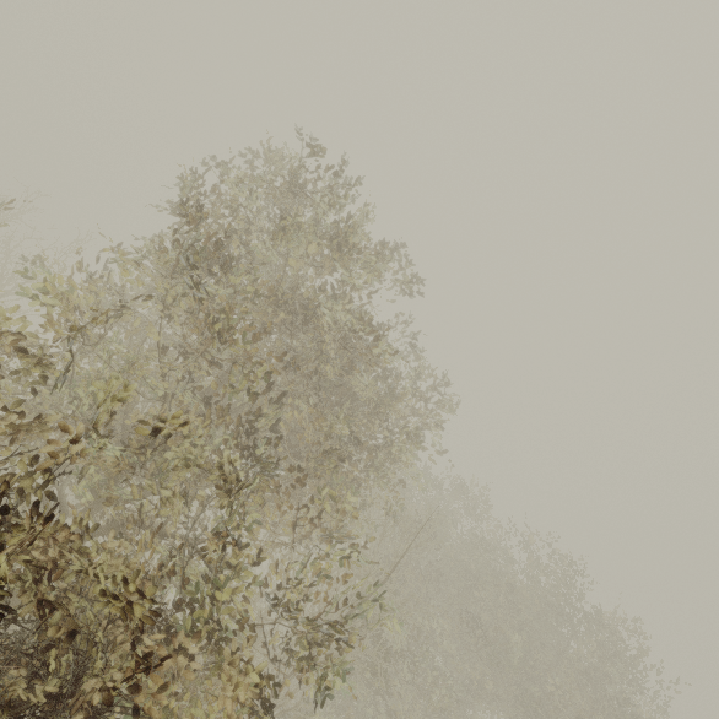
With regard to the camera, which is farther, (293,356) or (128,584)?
(293,356)

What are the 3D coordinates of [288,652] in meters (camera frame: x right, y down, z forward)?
(-0.81, 3.28, 4.49)

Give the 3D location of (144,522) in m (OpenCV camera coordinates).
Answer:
(-2.76, 2.06, 4.97)

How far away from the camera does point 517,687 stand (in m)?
13.3

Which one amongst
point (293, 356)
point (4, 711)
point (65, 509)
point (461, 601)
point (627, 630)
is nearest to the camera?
point (4, 711)

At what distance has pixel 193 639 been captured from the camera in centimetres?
338

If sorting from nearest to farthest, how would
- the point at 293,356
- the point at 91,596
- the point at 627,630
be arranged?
the point at 91,596 < the point at 293,356 < the point at 627,630

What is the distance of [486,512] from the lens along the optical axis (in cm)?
1726

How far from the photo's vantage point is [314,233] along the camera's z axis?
6009 millimetres

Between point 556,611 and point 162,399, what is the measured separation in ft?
47.7

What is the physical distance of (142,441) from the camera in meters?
5.83

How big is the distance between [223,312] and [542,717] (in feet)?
46.9

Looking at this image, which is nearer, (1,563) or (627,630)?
(1,563)

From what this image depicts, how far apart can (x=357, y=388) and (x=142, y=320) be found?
4.46 metres

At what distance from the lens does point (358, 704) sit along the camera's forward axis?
40.2 feet

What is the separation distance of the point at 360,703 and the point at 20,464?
1367 cm

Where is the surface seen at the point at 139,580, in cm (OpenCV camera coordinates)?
(-233, 232, 412)

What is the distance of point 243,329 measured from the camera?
4739mm

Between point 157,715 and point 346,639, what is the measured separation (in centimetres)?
204

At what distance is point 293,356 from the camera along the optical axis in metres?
6.69

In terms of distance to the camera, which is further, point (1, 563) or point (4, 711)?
point (4, 711)

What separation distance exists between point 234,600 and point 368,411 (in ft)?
12.8

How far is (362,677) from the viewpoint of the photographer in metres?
12.4
